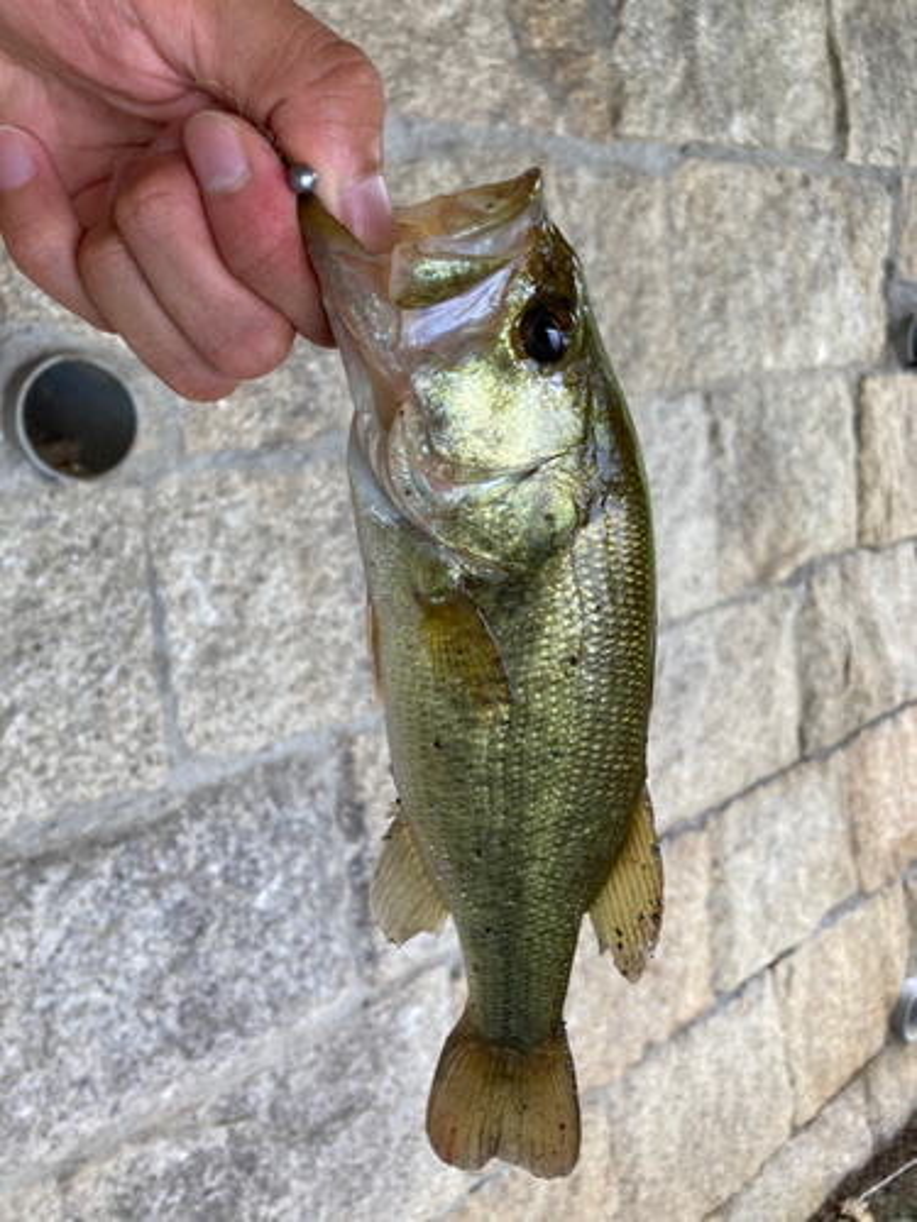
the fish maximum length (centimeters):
22.5
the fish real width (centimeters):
6.4
